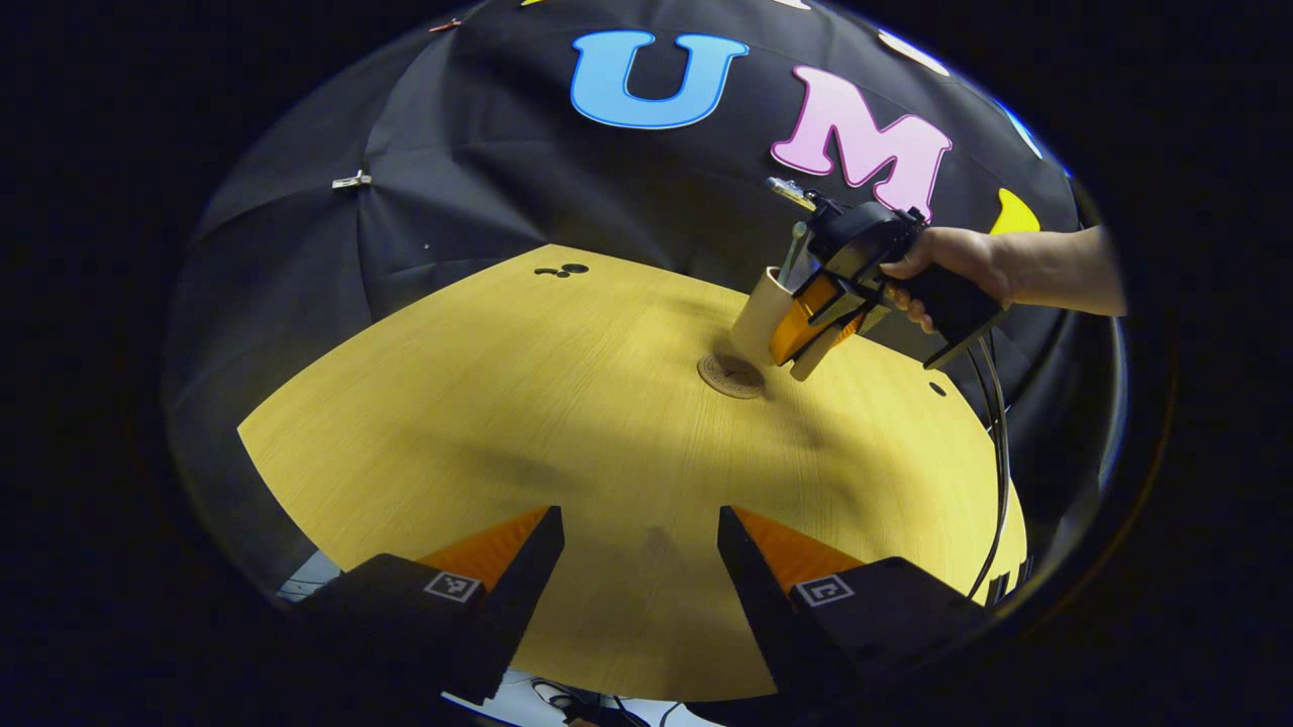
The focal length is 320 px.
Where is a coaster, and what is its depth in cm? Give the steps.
Location: (730, 377)
Edges: (698, 362), (764, 389)
Size in pixels = sqrt((764 - 698)^2 + (389 - 362)^2) = 71 px
Actual size ≈ 8.8 cm
Depth = focal length * actual size / size in pixels = 320 * 8.8 / 71 = 39.7 cm
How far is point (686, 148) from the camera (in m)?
0.45
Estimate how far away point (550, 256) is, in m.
0.61
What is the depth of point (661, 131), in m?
0.43
